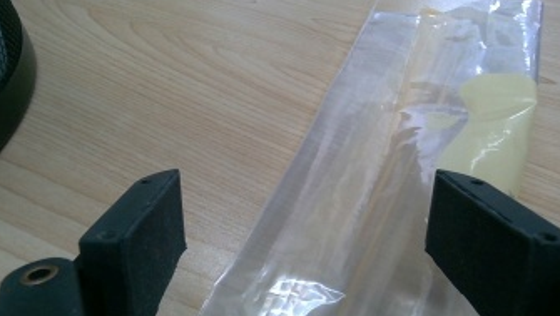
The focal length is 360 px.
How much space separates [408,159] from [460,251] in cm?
7.3

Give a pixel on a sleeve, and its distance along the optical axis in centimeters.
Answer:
(308, 248), 13.1 centimeters

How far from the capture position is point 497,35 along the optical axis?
17.9 centimetres

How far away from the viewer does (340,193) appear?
5.74 inches

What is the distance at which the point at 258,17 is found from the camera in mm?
218

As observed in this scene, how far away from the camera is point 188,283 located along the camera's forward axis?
0.401ft

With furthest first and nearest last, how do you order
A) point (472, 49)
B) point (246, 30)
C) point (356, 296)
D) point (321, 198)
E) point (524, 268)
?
point (246, 30)
point (472, 49)
point (321, 198)
point (356, 296)
point (524, 268)

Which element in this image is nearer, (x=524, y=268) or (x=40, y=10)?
(x=524, y=268)

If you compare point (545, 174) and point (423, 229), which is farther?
point (545, 174)

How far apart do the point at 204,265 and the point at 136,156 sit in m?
0.058

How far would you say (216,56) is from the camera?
0.195 metres

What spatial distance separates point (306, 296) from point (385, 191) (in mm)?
54

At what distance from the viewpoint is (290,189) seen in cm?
14.7

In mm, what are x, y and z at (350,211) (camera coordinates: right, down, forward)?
(27, 21, 141)

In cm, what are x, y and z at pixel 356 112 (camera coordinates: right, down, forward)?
(3.6, -2.1, 17.2)

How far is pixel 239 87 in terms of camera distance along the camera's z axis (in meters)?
0.181

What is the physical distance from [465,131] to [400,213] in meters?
0.041

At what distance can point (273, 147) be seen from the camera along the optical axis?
16.0 centimetres
